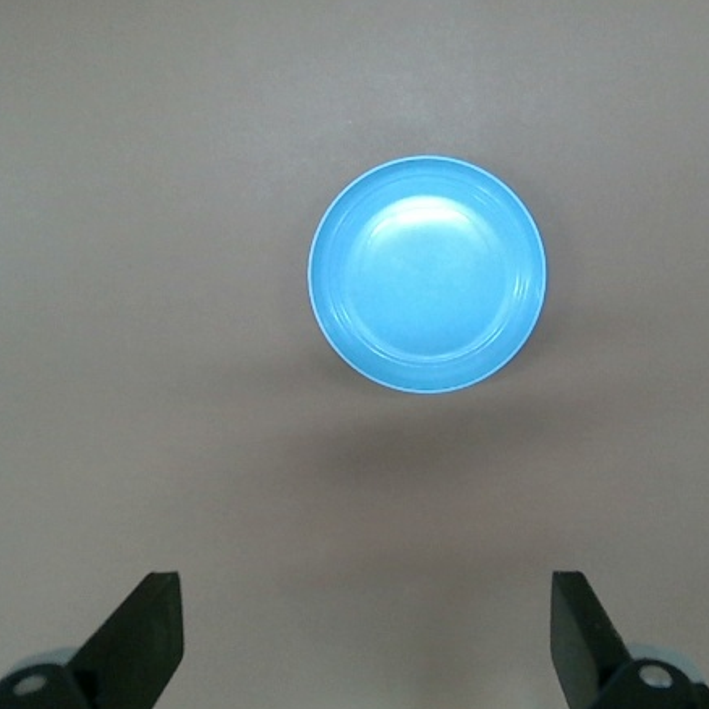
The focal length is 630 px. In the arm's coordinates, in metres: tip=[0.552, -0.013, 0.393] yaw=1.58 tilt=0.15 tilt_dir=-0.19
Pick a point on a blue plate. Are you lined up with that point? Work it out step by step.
Blue plate: at (426, 256)
Spot straight below the gripper: (409, 313)
Error right in the picture ≈ 0.015 m
Error up in the picture ≈ 0.049 m
Picture right, in the arm's axes = (cos(yaw), sin(yaw)) = (cos(1.58), sin(1.58)) = (-0.009, 1.000)
Picture up, in the arm's axes = (-sin(yaw), cos(yaw)) = (-1.000, -0.009)
Move = error right × picture right + error up × picture up = 0.015 × (-0.009, 1.000) + 0.049 × (-1.000, -0.009) = (-0.049, 0.015) m
New position = tip + move = (0.552, -0.013) + (-0.049, 0.015) = (0.503, 0.002) m
Distance to move = √((-0.049)² + 0.015²) = 0.051 m
Lined up (within 0.02 m)? 0.051 ≥ 0.02, so no
